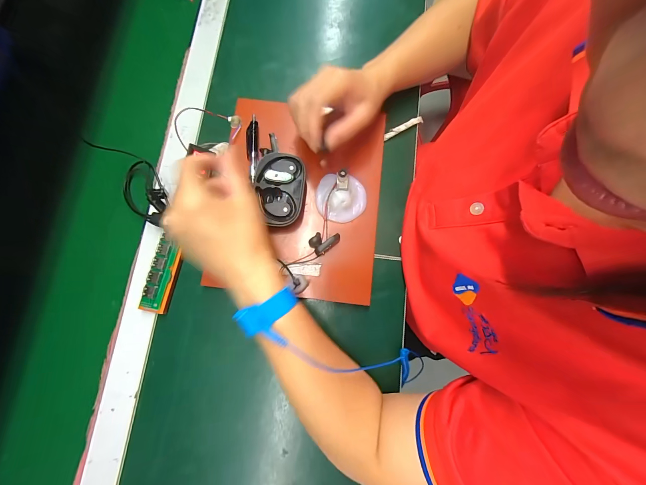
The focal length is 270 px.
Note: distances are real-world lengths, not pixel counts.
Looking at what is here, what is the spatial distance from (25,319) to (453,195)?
621 mm

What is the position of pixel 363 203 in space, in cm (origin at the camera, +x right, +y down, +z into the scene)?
(5.0, -4.8, 33.9)

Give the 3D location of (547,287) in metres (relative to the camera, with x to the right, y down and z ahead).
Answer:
(0.146, 0.029, 0.178)

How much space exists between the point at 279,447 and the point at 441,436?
192mm

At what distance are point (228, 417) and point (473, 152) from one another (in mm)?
382

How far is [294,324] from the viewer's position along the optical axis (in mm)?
263

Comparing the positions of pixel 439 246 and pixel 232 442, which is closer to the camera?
pixel 439 246

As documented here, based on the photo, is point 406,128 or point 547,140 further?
point 406,128

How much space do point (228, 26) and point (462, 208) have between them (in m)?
0.412

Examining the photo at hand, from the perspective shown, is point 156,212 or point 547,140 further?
point 156,212

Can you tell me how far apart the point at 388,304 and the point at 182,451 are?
0.923 ft

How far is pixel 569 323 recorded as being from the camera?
6.66 inches

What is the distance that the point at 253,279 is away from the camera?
0.236 m

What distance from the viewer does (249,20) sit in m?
0.406

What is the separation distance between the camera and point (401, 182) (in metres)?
0.370

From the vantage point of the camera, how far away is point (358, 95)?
11.41 inches

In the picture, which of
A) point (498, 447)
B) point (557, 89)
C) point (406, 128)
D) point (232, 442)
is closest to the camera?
point (498, 447)

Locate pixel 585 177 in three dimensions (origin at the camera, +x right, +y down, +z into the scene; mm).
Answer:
(89, -22, 92)

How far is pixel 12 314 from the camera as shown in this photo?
1.334 ft

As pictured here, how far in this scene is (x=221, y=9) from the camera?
40.4cm

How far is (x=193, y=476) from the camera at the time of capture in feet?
0.976

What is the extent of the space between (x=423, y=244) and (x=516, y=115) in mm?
138

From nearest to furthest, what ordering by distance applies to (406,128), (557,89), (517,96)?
(557,89) → (517,96) → (406,128)
